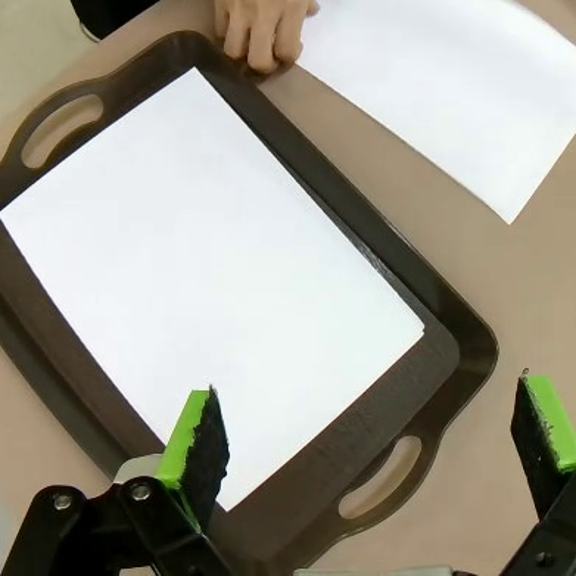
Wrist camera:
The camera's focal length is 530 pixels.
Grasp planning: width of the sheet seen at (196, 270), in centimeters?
21.4 centimeters

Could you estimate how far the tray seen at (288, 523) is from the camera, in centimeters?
37.3 centimeters

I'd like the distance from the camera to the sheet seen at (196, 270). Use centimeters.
40.1 centimeters

